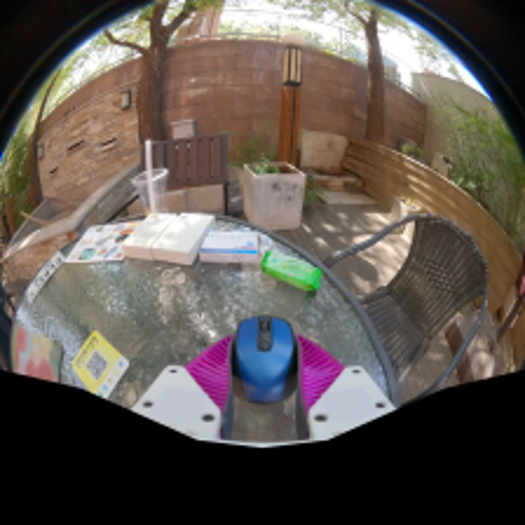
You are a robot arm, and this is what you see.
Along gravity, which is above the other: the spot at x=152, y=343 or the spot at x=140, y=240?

spot at x=140, y=240

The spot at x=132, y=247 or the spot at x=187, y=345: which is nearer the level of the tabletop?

spot at x=187, y=345

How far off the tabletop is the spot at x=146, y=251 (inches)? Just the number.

0.7

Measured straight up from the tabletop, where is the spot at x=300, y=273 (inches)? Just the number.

0.6

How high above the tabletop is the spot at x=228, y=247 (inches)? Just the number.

0.7

